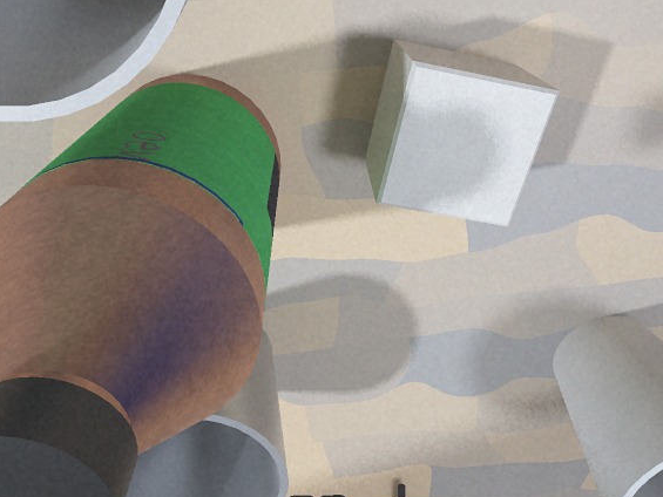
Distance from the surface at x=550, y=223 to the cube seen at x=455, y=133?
9.0 centimetres
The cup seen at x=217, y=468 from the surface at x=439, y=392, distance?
11.3 centimetres
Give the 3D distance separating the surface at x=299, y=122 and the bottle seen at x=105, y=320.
14.0 centimetres
